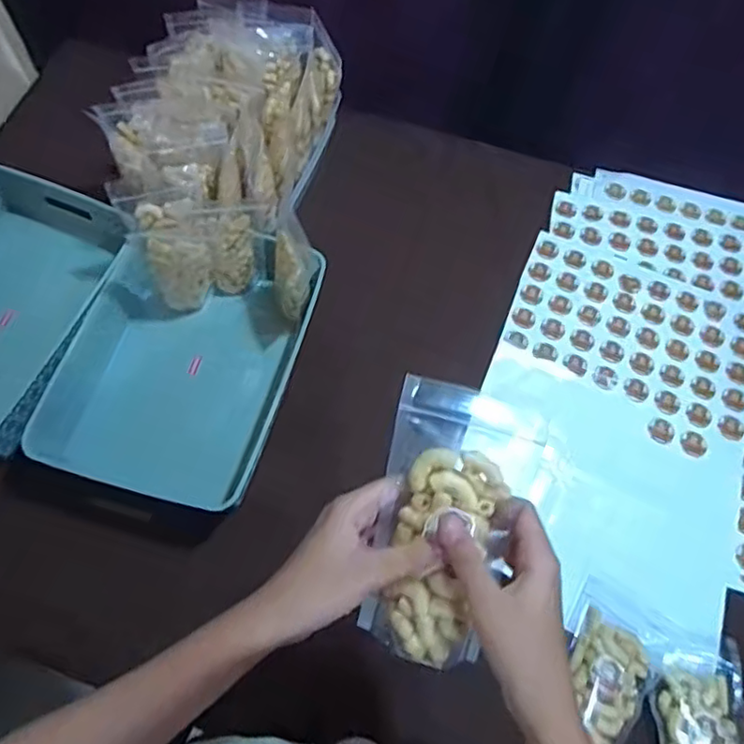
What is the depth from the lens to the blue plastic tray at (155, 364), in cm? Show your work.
Edges: (313, 253), (217, 514)
True size across the line of sight ≈ 31.8 cm
Size in the image = √((313 − 217)² + (514 − 253)²) = 278 px
Focal length ≈ 620 px
Distance from the camera = focal length × true size ÷ size in the image = 620 × 31.8 ÷ 278 = 70.9 cm
